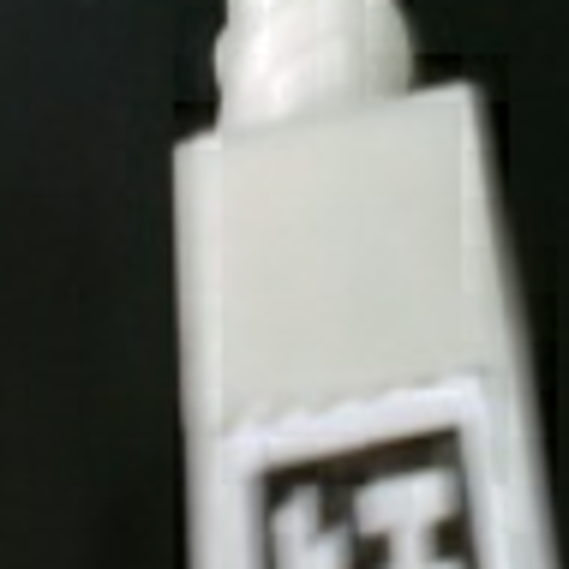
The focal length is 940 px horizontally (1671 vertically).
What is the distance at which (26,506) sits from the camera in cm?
11.2

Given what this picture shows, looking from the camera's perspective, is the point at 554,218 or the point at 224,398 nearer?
the point at 224,398

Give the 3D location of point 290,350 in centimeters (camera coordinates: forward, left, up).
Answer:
(7.5, 0.0, -0.3)

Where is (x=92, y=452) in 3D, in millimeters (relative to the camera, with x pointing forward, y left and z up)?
(114, 23, -11)

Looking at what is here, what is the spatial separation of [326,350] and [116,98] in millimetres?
64

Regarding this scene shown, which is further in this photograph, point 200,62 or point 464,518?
point 200,62

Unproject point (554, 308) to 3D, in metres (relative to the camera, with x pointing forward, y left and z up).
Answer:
(0.117, -0.034, -0.002)

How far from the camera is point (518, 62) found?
0.130 m

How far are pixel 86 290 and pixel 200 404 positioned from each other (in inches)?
1.95

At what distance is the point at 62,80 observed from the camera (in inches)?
5.23

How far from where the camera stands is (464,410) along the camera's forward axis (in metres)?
0.071

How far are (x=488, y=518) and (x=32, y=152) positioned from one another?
0.080 meters

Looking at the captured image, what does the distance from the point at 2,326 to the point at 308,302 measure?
5.7 centimetres

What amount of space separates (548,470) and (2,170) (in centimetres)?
7.4

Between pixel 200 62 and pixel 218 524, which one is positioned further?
pixel 200 62

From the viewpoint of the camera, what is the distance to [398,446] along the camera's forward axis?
0.071 meters

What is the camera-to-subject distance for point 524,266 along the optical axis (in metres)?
0.119

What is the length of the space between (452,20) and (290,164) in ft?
0.187

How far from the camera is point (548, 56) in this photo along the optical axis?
13.0 centimetres

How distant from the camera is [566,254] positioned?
4.69 inches

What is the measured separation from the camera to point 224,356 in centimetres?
7.6
